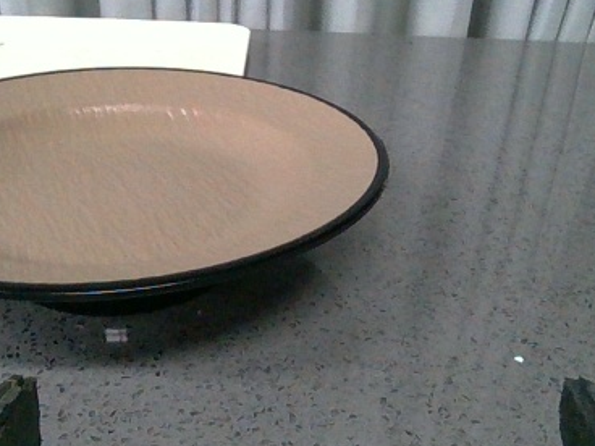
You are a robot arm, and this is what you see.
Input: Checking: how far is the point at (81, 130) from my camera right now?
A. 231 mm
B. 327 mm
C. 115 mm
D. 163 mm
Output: B
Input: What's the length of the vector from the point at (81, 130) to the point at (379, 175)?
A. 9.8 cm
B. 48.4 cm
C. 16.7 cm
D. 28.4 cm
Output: C
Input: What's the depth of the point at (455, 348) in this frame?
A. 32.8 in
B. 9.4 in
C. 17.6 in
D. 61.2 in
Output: B
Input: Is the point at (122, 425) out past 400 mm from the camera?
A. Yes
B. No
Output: B
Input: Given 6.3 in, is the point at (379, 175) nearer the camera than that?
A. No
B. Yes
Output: A
